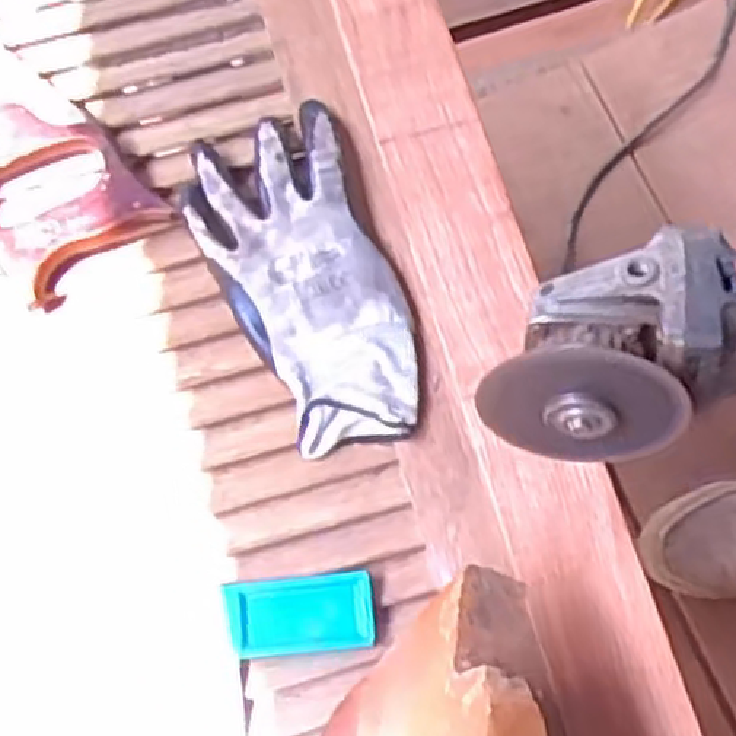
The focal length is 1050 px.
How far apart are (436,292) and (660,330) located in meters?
0.213

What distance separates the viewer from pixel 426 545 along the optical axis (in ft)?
1.935

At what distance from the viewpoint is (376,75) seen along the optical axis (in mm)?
654

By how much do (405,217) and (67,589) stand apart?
11.61 inches

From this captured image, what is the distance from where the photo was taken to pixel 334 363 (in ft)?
1.985

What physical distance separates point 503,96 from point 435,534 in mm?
741

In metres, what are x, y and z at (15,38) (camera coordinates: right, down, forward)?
(-0.229, -0.214, 0.684)

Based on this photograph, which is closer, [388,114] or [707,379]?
[707,379]

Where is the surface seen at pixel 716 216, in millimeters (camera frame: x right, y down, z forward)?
(401, -174, 1197)

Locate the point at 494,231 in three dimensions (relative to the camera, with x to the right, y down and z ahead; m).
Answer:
(0.075, -0.081, 0.622)

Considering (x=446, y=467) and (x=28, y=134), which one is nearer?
(x=446, y=467)

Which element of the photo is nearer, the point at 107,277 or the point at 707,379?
the point at 707,379

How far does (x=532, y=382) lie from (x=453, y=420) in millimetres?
182

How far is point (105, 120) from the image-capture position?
675 mm

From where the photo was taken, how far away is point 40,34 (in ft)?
2.259

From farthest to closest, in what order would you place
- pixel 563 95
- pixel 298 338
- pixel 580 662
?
pixel 563 95
pixel 298 338
pixel 580 662

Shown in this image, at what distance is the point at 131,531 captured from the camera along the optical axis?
24.66 inches

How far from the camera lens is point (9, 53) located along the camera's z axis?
682 millimetres

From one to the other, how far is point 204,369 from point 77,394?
7.9 centimetres

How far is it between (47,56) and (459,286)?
311mm

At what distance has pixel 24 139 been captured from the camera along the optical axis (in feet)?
2.132

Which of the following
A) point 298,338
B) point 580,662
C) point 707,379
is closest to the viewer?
point 707,379

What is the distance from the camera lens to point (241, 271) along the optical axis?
0.616m
